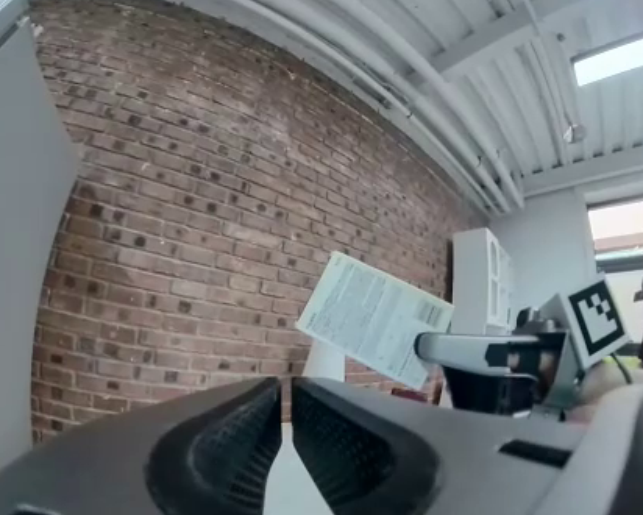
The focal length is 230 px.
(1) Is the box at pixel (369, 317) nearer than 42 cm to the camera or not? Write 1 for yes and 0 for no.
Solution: 1
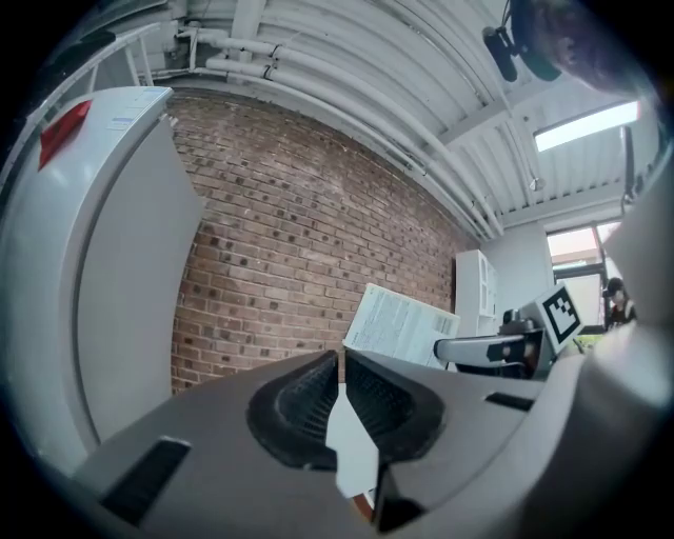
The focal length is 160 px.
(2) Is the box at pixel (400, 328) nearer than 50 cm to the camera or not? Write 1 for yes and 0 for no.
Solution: 1
